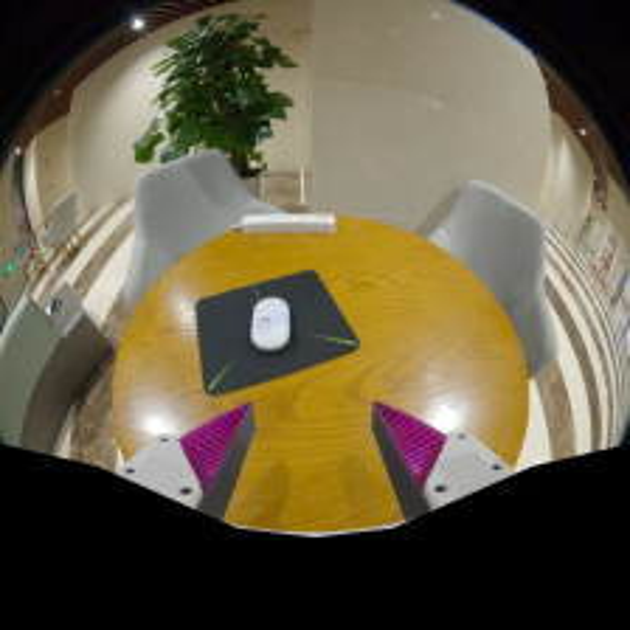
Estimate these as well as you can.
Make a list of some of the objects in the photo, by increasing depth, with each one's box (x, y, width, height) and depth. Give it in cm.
- white computer mouse: [250, 298, 40, 54]; 38.1 cm
- black mouse pad: [197, 270, 163, 124]; 39.7 cm
- white power strip: [236, 214, 99, 19]; 57.9 cm
- gray chair: [124, 149, 157, 158]; 95.2 cm

